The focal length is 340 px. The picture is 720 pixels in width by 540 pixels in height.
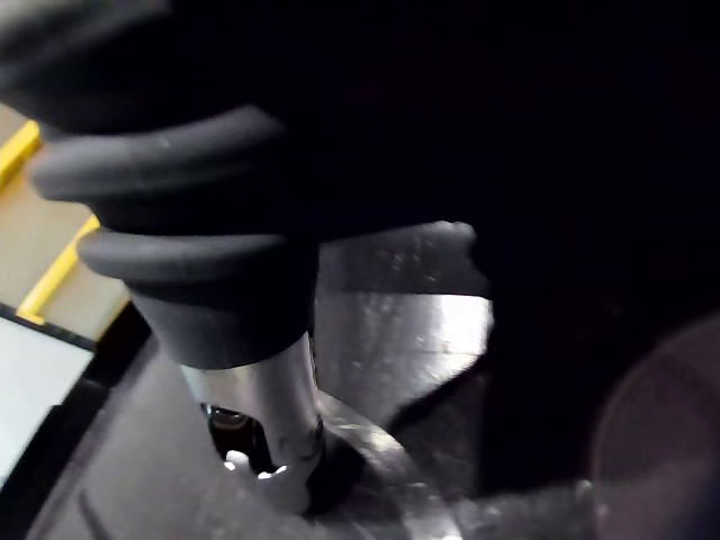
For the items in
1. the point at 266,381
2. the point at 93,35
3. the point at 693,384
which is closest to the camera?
the point at 93,35

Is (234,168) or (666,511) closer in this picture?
(234,168)

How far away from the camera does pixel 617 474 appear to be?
0.08 metres

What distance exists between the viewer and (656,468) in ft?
0.25

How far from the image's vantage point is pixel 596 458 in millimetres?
82

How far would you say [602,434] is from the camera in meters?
0.08

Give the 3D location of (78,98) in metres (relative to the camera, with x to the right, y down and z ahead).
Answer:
(-0.030, -0.020, 0.037)

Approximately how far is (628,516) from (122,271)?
11.0 cm

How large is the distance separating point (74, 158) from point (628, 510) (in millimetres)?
119

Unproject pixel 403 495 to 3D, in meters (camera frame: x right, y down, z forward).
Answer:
(0.014, 0.058, 0.093)

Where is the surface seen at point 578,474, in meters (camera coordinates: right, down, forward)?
(0.054, 0.046, 0.081)

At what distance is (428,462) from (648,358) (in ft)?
0.21

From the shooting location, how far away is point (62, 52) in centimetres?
3.3

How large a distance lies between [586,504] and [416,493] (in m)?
0.04

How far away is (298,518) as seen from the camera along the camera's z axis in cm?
9.9

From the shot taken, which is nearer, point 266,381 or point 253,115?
point 253,115

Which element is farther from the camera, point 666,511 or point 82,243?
point 666,511

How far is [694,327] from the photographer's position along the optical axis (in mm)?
87

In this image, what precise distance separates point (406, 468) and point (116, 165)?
0.10 metres

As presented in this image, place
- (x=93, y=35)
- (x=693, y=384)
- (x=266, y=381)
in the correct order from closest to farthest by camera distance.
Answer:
(x=93, y=35) → (x=266, y=381) → (x=693, y=384)

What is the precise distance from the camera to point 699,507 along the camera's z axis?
72 millimetres

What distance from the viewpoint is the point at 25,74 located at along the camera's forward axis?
1.38 inches
